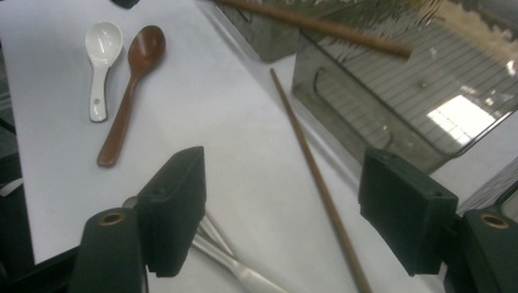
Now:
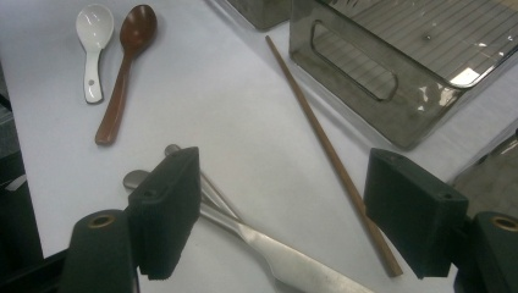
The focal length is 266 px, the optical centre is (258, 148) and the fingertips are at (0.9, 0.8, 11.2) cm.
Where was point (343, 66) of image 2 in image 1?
[341, 107]
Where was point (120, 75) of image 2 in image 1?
[126, 96]
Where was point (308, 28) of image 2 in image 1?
[312, 72]
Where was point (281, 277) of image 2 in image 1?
out of view
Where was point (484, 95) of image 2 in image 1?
[469, 147]
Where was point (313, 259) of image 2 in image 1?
out of view
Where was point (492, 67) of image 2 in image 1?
[477, 133]
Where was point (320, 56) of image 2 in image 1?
[321, 98]
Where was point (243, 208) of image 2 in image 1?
[238, 243]
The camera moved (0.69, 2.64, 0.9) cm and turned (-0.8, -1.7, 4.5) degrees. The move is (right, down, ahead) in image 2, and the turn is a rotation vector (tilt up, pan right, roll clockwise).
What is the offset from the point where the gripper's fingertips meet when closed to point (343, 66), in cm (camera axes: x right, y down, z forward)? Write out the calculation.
Same point in image 1: (341, 107)
Lens distortion: small
With the camera's turn undone = (341, 107) rotated by (0.8, 1.7, -4.5) degrees = (346, 96)
Parallax in y = 96 − 66 = 30 px
Pixels from centre = 96 − 148 = -52 px
Depth = (focal length × move down − pixels from centre × move ahead) ÷ parallax = (266 × 2.64 − (-52) × 0.9) ÷ 30 = (702.24 − (-46.8)) ÷ 30 = 749.04 ÷ 30 = 25.0 cm
Right of the camera = (x − centre x) × depth ÷ focal length = (343 − 258) × 25.0 ÷ 266 = 8.0 cm
Down from the camera = (y − centre y) × depth ÷ focal length = (66 − 148) × 25.0 ÷ 266 = -7.7 cm
Offset = (right, down, depth) − fingertips = (8.0, -7.7, 25.0) − (0.9, 0.8, 11.2) = (7.1, -8.5, 13.8) cm
Is that point where the fingertips would close? no
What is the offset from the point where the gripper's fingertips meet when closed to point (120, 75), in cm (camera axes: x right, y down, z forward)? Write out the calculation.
Same point in image 1: (126, 96)
Lens distortion: small
With the camera's turn undone = (126, 96) rotated by (0.8, 1.7, -4.5) degrees = (132, 103)
Parallax in y = 103 − 75 = 28 px
Pixels from centre = 103 − 148 = -45 px
Depth = (focal length × move down − pixels from centre × move ahead) ÷ parallax = (266 × 2.64 − (-45) × 0.9) ÷ 28 = (702.24 − (-40.5)) ÷ 28 = 742.74 ÷ 28 = 26.5 cm
Right of the camera = (x − centre x) × depth ÷ focal length = (120 − 258) × 26.5 ÷ 266 = -13.7 cm
Down from the camera = (y − centre y) × depth ÷ focal length = (75 − 148) × 26.5 ÷ 266 = -7.3 cm
Offset = (right, down, depth) − fingertips = (-13.7, -7.3, 26.5) − (0.9, 0.8, 11.2) = (-14.6, -8.1, 15.3) cm
Is that point where the fingertips would close? no
